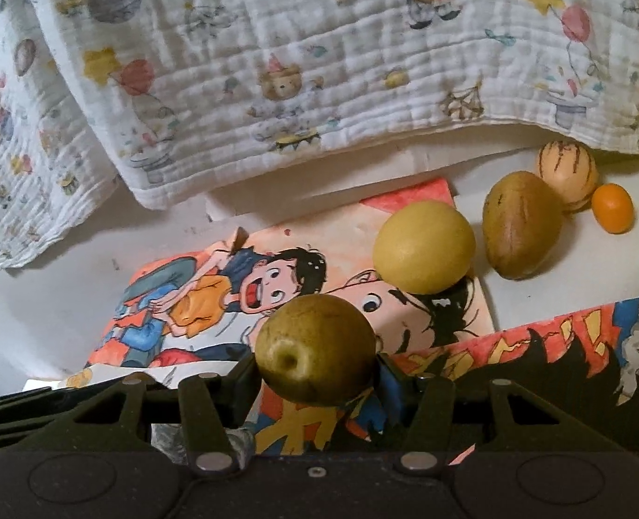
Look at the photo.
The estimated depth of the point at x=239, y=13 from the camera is 7.5 in.
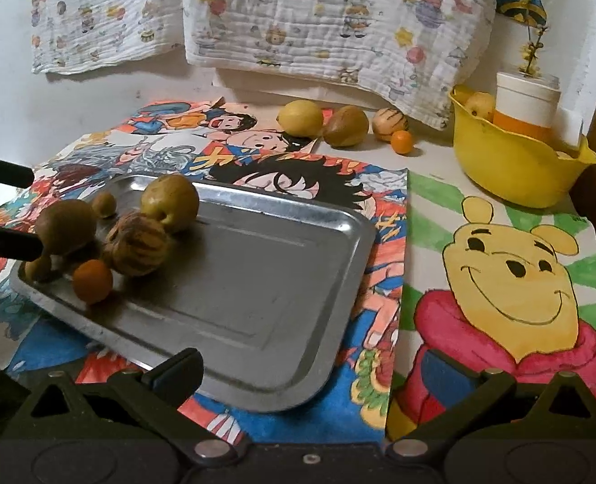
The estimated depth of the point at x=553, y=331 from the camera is 8.4 in.
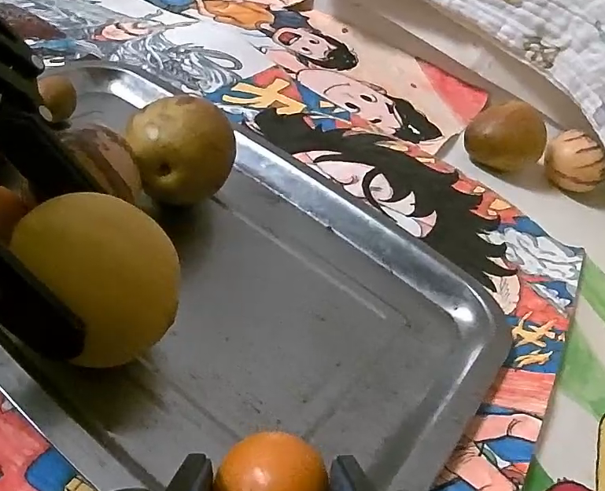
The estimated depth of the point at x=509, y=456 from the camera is 8.1 in.
